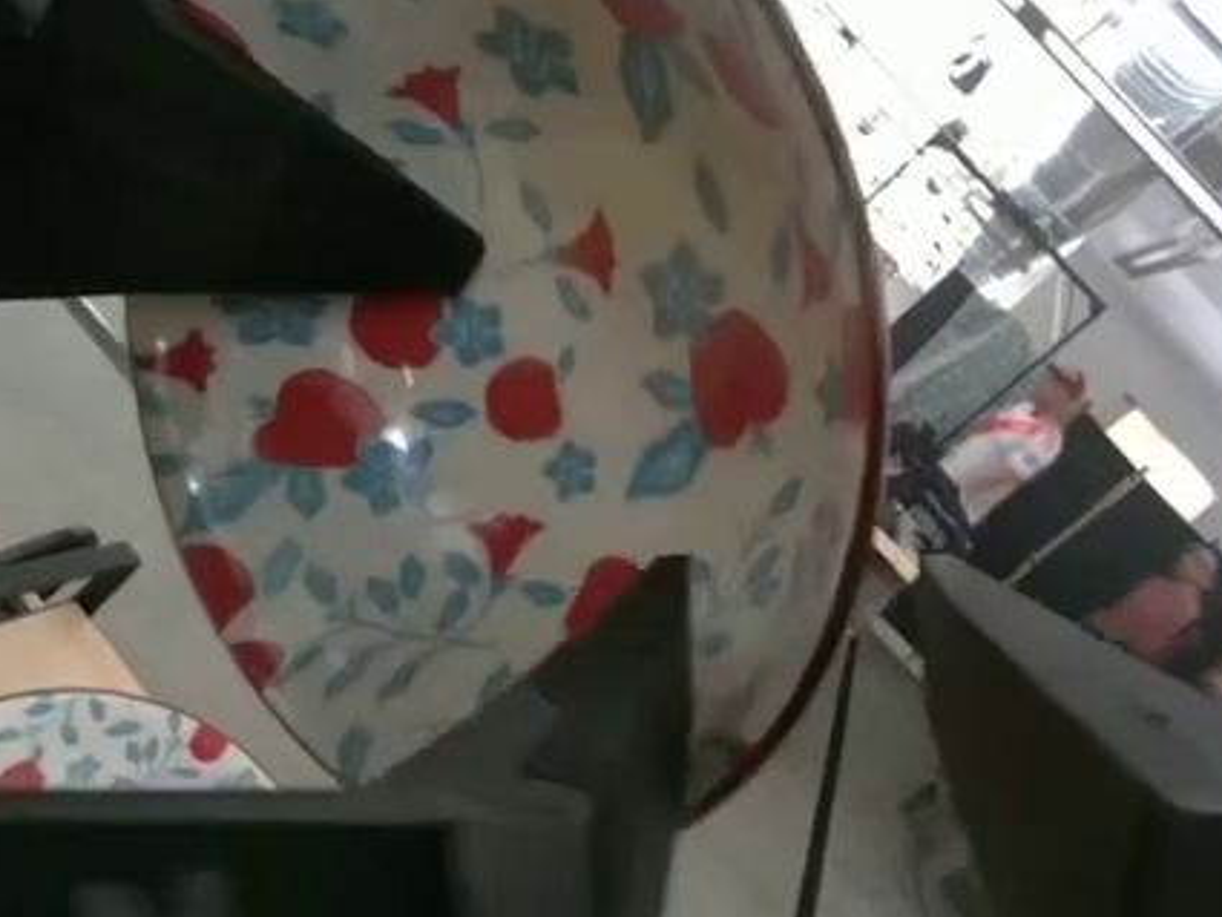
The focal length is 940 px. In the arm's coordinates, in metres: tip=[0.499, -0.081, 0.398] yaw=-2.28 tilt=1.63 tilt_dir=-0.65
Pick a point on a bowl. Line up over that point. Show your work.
Bowl: pixel (435, 461)
Going straight down, the gripper lands at: (791, 602)
Offset right in the picture ≈ -0.038 m
Offset up in the picture ≈ 0.046 m
Picture right, in the arm's axes = (cos(yaw), sin(yaw)) = (cos(-2.28), sin(-2.28)) = (-0.651, -0.759)
Picture up, in the arm's axes = (-sin(yaw), cos(yaw)) = (0.759, -0.651)
Move = offset right · picture right + offset up · picture up = -0.038 · (-0.651, -0.759) + 0.046 · (0.759, -0.651) = (0.060, -0.001) m
Target = tip + move = (0.499, -0.081) + (0.060, -0.001) = (0.559, -0.082) m
Length of the move = √(0.060² + (-0.001)²) = 0.060 m
Lined up already (within 0.02 m)? 0.060 ≥ 0.02, so no
